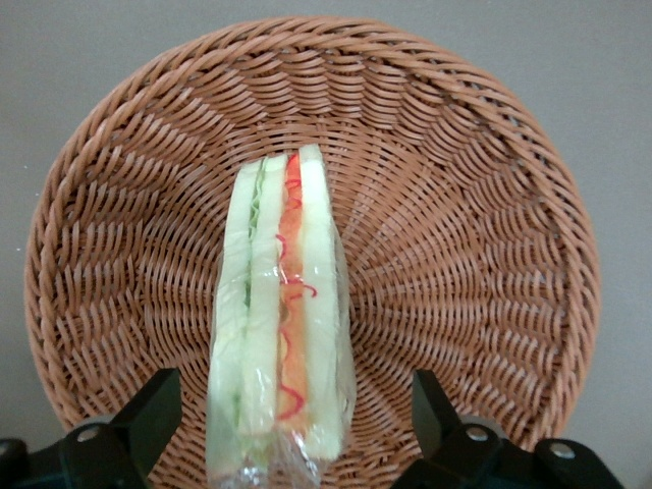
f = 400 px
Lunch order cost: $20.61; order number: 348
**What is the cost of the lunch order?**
$20.61

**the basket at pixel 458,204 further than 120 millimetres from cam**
Yes.

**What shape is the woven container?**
It is round, with a thick braided rim.

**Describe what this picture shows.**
A sandwich in clear plastic wrap lies in a round brown wicker basket on a grey surface, with two black gripper fingers at the bottom of the view.

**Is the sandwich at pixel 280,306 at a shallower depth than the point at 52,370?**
Yes.

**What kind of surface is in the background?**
A plain grey surface

